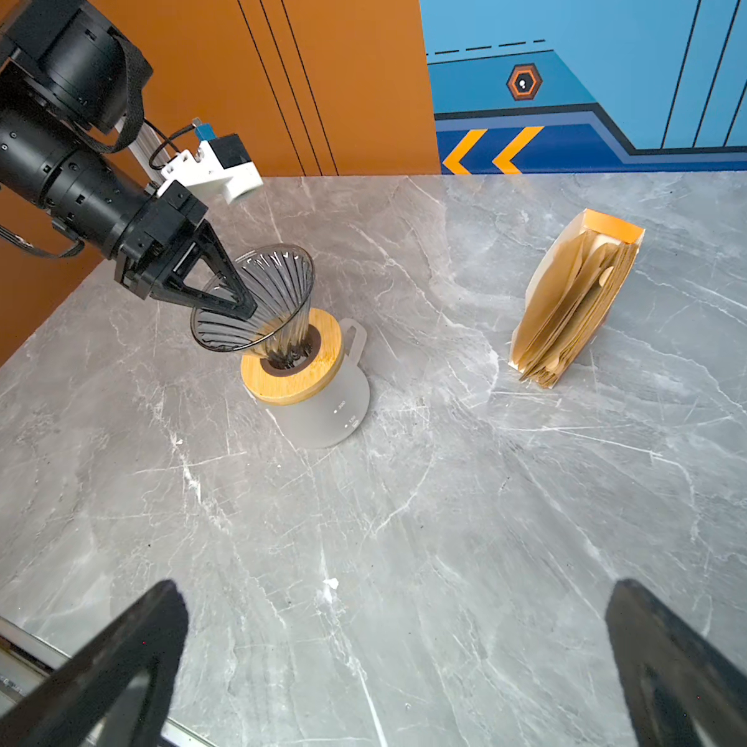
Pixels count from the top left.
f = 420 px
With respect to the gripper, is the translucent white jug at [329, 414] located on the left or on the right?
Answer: left
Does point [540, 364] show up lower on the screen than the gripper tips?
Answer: no
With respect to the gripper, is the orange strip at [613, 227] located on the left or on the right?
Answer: right
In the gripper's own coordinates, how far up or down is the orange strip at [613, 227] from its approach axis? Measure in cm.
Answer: up 1.8 centimetres
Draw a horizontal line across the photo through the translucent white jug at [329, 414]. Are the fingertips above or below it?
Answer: below
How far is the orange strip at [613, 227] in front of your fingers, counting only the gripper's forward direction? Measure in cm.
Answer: about 32.4 centimetres
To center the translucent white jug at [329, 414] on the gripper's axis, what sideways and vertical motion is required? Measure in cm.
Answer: left 6.5 centimetres and down 13.5 centimetres
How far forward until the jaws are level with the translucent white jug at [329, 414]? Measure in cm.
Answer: about 27.4 centimetres
